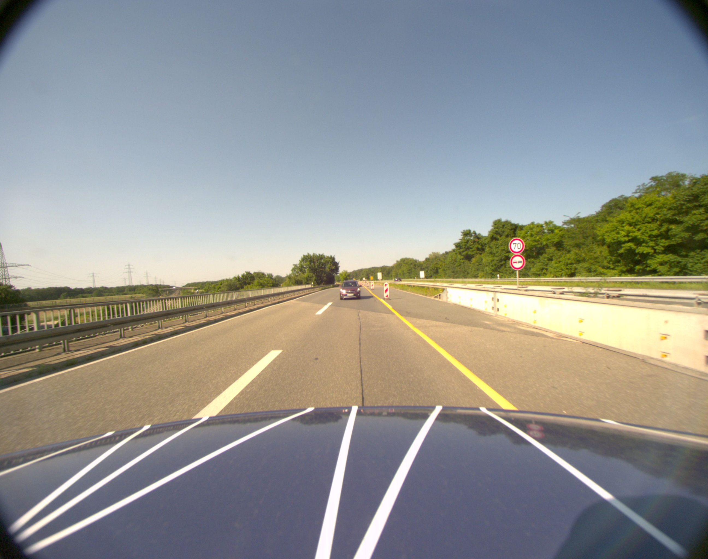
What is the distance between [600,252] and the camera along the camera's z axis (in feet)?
89.6

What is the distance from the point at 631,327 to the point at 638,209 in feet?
90.0

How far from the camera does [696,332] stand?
11.2 feet

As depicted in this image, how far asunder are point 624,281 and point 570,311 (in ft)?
65.3

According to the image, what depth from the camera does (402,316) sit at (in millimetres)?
10425

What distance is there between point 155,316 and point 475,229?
55.9 meters

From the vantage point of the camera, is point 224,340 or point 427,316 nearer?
point 224,340

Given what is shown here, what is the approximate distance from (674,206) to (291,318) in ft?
90.8

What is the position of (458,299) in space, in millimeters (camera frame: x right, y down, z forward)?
(5358, 884, 12911)

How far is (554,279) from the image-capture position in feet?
80.5

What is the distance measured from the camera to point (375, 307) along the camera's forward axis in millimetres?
13780

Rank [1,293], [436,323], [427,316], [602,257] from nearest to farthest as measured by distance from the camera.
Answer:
[436,323]
[427,316]
[602,257]
[1,293]

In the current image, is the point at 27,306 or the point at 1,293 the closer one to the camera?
the point at 27,306

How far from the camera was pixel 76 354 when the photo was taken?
6.09 meters

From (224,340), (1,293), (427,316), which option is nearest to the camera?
(224,340)

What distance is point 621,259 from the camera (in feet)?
75.9

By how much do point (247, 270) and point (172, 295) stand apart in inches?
924

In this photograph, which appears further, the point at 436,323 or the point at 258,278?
the point at 258,278

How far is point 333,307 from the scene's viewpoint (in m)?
15.0

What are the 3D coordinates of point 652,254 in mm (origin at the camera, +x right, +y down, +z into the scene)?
(24491, -2317, 20481)

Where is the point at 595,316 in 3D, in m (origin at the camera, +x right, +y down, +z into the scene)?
(4.82, 0.68, 5.00)

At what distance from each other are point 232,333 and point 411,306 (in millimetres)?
9073

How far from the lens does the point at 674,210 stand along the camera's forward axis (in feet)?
60.5
